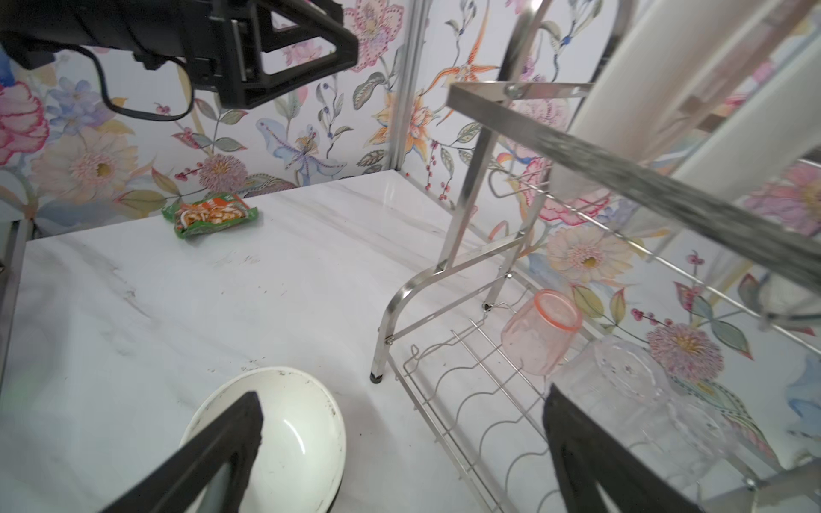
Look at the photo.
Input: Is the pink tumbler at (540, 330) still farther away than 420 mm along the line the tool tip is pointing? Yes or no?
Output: no
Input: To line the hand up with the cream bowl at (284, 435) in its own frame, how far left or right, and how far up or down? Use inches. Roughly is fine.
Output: Aligning the claw with the cream bowl at (284, 435) in the gripper's frame takes 4 in to the left and 7 in down.
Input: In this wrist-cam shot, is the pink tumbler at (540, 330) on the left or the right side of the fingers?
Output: It's right for the pink tumbler at (540, 330).
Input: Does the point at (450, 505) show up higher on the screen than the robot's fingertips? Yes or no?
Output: No.
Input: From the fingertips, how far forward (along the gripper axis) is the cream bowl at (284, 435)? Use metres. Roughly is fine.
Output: 0.10 m along the approach axis.
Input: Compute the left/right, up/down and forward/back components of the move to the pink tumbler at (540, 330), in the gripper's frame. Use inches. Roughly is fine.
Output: You'd move 6 in to the right, 6 in down and 7 in forward.
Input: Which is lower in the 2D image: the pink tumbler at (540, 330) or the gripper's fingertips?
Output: In the 2D image, the gripper's fingertips appear lower than the pink tumbler at (540, 330).
